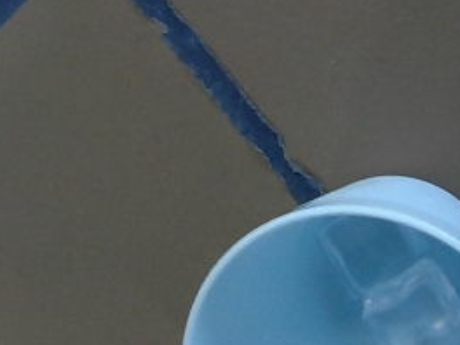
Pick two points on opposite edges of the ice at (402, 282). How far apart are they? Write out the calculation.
Physical span ≈ 2.5 cm
Endpoints: (361, 305), (437, 263)
Span in pixels = √((437 − 361)² + (305 − 263)²) = 87 px
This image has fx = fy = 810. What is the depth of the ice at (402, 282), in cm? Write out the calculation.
Depth = focal length × physical span / span in pixels = 810 × 2.5 / 87 = 23.3 cm
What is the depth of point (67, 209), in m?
0.275
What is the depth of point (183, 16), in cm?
25.7
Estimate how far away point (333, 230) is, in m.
0.236
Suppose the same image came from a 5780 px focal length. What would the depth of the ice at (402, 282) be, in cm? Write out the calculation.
Depth = focal length × physical span / span in pixels = 5780 × 2.5 / 87 = 166.1 cm
